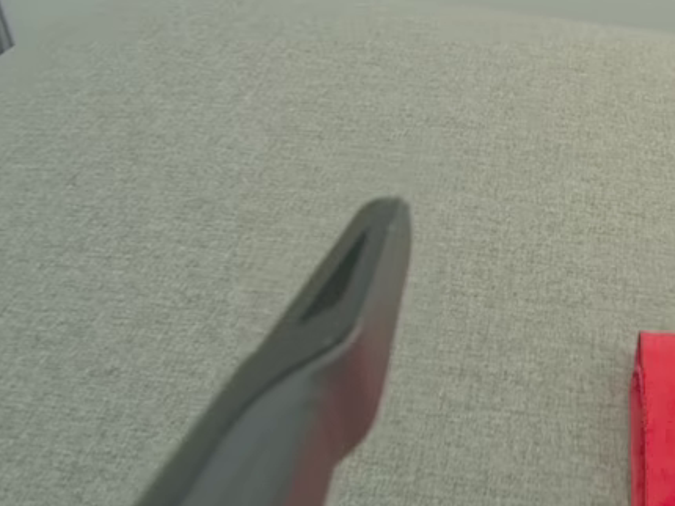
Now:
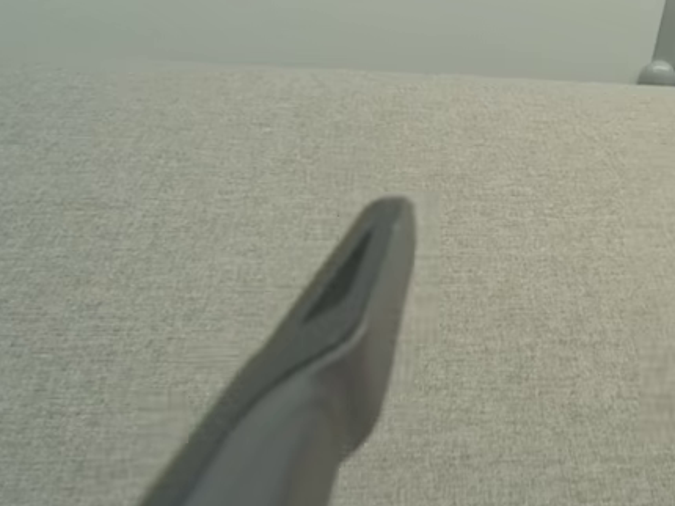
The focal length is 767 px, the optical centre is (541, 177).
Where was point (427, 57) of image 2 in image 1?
[667, 26]
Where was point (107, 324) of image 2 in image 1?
[482, 227]
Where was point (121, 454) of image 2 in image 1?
[514, 335]
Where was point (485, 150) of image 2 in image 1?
out of view
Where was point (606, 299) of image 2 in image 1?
out of view
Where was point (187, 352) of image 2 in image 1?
[554, 259]
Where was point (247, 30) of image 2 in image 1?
out of view
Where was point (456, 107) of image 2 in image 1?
out of view
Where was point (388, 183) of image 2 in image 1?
out of view
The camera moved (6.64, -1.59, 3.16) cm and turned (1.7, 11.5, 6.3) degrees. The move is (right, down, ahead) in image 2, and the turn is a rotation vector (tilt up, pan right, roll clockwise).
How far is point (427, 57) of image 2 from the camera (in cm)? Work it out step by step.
Match in image 1: (667, 26)
Lens distortion: small
With the camera's turn undone = (667, 26) rotated by (-1.7, -11.5, -6.3) degrees = (496, 47)
Shift in x = 496 − 427 = 69 px
Pixels from centre = 496 − 541 = -45 px
Depth = (focal length × move right − pixels from centre × move ahead) / shift = (767 × 6.64 − (-45) × 3.16) / 69 = (5092.88 − (-142.2)) / 69 = 5235.08 / 69 = 75.9 cm
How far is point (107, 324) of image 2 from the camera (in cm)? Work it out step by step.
Match in image 1: (482, 227)
Lens distortion: small
With the camera's turn undone = (482, 227) rotated by (-1.7, -11.5, -6.3) degrees = (330, 267)
Shift in x = 330 − 107 = 223 px
Pixels from centre = 330 − 541 = -211 px
Depth = (focal length × move right − pixels from centre × move ahead) / shift = (767 × 6.64 − (-211) × 3.16) / 223 = (5092.88 − (-666.76)) / 223 = 5759.64 / 223 = 25.8 cm
